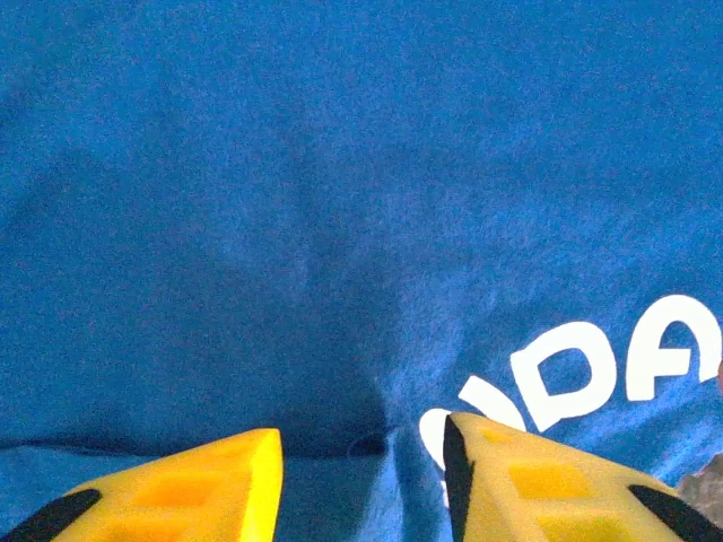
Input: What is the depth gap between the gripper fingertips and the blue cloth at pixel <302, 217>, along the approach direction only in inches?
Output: 1.5 in
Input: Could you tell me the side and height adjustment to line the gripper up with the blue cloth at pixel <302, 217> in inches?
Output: left by 0.6 in / up by 1.4 in
